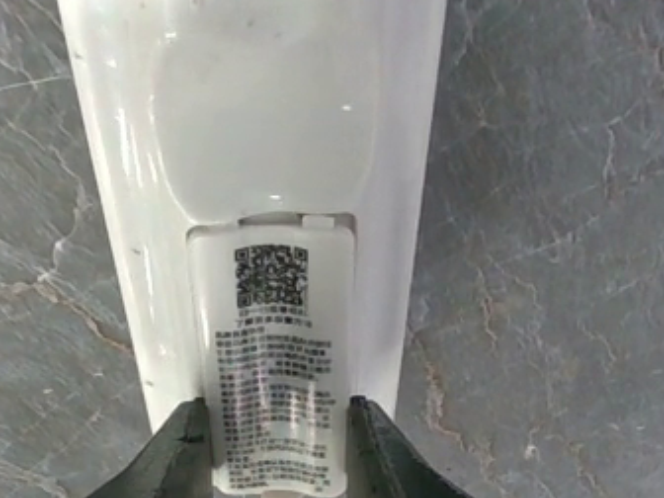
Input: Depth estimate for the labelled cover panel at pixel [277, 374], please. Give it in cm.
Output: 13 cm
Input: Tell me how far into the scene the spot at pixel [583, 238] sits, measured from the camera. Give it in cm.
Output: 17 cm
Input: Depth reading at the spot at pixel [24, 287]? Give it in cm.
Output: 15 cm
Input: Roughly how much farther back than the remote control at pixel [246, 78] is the spot at pixel [40, 248]? Give it in cm.
Output: 4 cm
Input: For this image, determine the depth of the spot at pixel [605, 412]. Give it in cm.
Output: 22 cm
Input: Using depth, how far is the remote control at pixel [246, 78] from the spot at pixel [24, 287]? Give it in cm.
Output: 7 cm
Input: what is distance of the spot at pixel [514, 392] to the camera
Give it in cm.
Output: 20 cm
Input: I want to know how far the spot at pixel [631, 350] is from the camera. Give it in cm.
Output: 20 cm
